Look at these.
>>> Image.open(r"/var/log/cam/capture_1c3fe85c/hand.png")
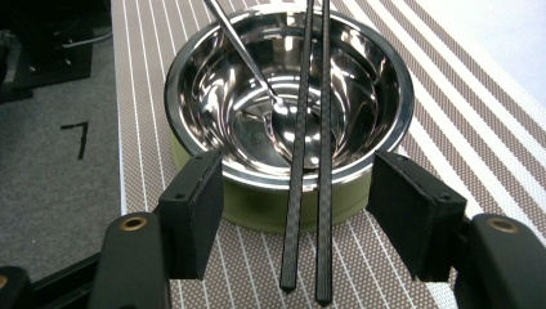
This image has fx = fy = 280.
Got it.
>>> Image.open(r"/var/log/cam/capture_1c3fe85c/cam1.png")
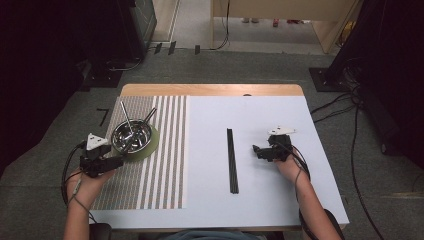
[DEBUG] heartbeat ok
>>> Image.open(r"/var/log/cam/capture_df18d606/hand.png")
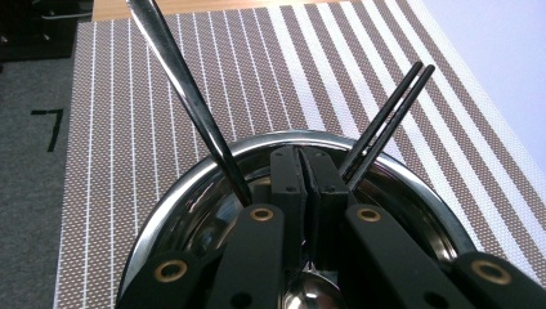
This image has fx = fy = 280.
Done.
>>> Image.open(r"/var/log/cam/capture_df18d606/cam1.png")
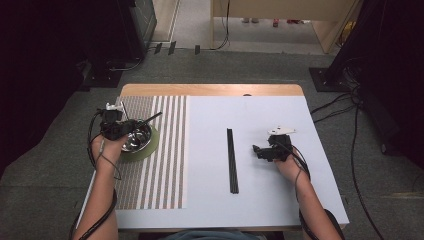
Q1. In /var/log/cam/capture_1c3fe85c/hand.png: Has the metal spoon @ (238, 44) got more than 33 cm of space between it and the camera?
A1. No.

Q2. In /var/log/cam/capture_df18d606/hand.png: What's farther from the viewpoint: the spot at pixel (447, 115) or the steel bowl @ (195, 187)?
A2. The spot at pixel (447, 115).

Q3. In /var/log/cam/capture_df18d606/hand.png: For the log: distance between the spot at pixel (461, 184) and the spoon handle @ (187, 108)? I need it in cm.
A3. Approximately 17.9 cm.

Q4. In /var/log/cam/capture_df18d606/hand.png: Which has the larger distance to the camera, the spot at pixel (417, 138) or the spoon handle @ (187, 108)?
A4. The spot at pixel (417, 138).

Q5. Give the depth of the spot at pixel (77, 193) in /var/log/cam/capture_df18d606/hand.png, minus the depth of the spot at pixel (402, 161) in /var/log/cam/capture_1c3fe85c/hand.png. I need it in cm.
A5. 7.4 cm.

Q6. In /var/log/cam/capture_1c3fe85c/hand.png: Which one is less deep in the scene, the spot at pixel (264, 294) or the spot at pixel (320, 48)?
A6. The spot at pixel (264, 294).

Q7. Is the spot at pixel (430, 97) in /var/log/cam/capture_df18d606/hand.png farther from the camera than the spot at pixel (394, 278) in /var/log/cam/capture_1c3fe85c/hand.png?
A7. Yes.

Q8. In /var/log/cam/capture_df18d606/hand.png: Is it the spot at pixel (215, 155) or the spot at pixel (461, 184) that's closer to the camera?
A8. The spot at pixel (215, 155).

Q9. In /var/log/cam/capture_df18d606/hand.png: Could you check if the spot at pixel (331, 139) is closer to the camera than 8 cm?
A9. No.

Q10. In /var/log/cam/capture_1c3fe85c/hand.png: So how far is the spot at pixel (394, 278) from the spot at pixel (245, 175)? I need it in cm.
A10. Approximately 10.0 cm.

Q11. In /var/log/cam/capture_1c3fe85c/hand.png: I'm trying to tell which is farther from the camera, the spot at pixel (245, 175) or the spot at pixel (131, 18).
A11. The spot at pixel (131, 18).

